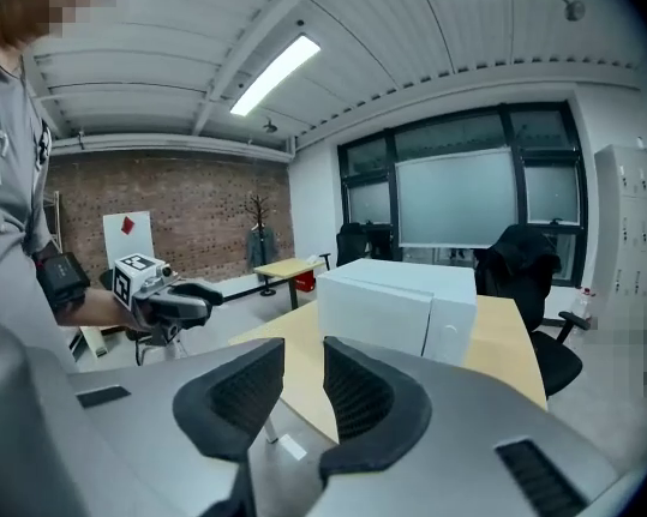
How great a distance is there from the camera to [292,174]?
353.2 cm

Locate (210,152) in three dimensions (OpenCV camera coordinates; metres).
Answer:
(-1.828, -1.747, 2.371)

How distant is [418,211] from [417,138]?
1121mm

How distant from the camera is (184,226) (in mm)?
2231

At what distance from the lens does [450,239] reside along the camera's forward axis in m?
2.31

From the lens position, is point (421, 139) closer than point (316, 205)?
Yes

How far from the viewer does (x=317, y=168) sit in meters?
3.10

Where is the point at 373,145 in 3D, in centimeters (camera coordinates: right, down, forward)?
(88.4, -187.0, 271.7)

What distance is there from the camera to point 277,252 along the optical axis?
3517 millimetres

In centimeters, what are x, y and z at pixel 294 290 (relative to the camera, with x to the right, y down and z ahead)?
(-33.7, 38.6, 211.6)

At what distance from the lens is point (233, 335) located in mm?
1861

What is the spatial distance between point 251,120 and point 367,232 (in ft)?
8.66

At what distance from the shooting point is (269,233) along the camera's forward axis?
316.3 centimetres

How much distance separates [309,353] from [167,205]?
9.297 ft

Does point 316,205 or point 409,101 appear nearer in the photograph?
point 409,101

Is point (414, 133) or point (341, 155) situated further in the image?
point (341, 155)

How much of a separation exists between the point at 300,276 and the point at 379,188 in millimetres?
2002

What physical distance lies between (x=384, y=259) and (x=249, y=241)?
2353 mm

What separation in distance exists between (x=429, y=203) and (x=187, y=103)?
3531mm

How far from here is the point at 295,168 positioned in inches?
135.24

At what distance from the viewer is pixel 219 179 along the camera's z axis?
8.370 ft
